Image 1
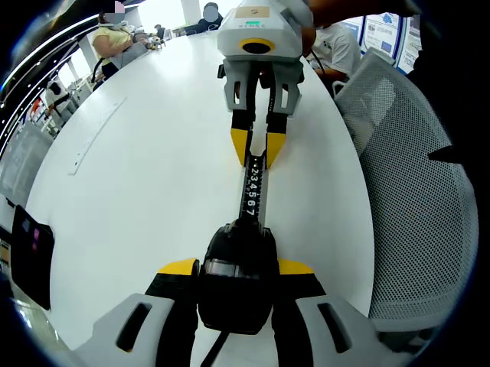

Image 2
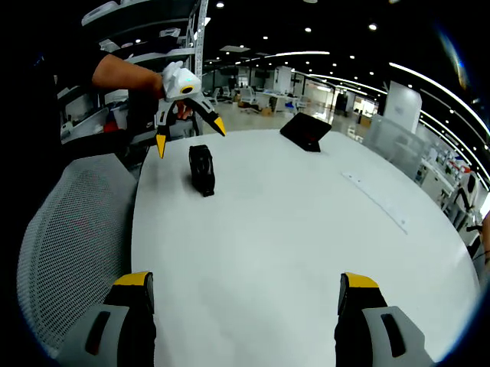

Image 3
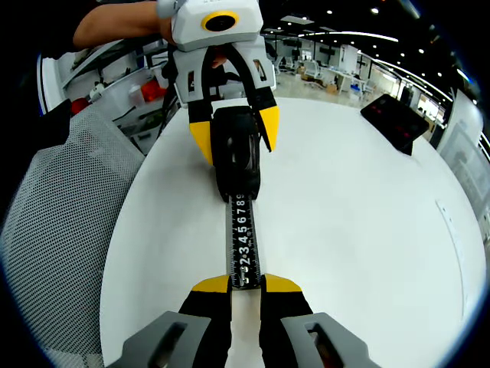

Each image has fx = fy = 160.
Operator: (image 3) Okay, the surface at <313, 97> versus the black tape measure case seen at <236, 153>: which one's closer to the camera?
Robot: the black tape measure case seen at <236, 153>
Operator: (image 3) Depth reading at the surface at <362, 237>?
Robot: approx. 14.0 centimetres
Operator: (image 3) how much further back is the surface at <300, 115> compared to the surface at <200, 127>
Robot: approx. 17.8 centimetres
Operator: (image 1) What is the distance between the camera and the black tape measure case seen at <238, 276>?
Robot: approx. 7.6 centimetres
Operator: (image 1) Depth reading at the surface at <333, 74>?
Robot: approx. 69.9 centimetres
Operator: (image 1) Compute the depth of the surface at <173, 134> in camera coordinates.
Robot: approx. 25.1 centimetres
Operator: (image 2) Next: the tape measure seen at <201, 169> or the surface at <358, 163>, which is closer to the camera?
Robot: the tape measure seen at <201, 169>
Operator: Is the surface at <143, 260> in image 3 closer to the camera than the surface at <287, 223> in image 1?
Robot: yes
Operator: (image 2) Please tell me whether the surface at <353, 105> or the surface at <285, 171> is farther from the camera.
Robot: the surface at <353, 105>
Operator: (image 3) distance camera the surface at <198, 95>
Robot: approx. 13.1 centimetres
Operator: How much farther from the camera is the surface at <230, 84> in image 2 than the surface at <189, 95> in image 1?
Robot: 446.1 centimetres
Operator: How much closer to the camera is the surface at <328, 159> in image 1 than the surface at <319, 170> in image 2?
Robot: 22.9 centimetres
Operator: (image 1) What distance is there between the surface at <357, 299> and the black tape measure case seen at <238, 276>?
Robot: approx. 17.8 centimetres
